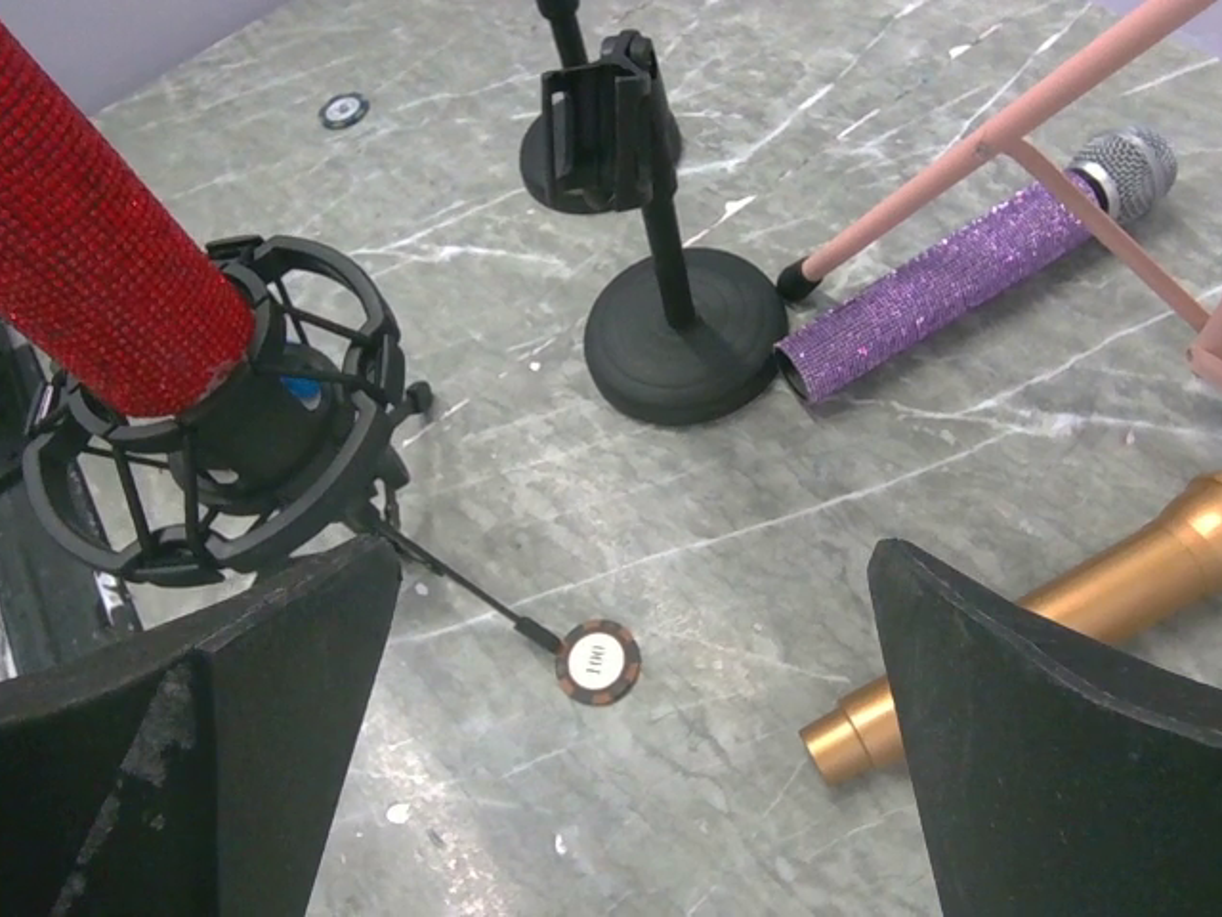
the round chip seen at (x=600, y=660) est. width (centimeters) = 4.0
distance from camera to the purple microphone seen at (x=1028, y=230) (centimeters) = 42.5
